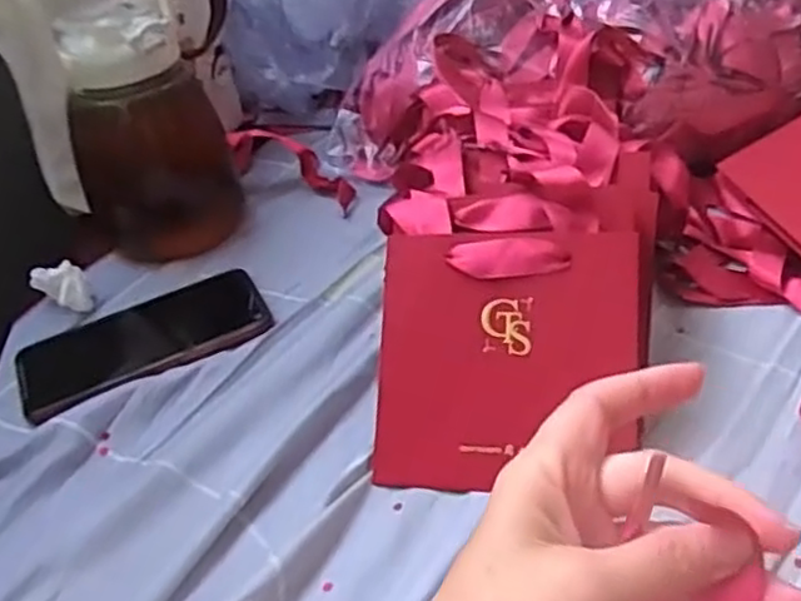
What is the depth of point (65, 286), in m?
0.58
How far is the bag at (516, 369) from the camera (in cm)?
44.2
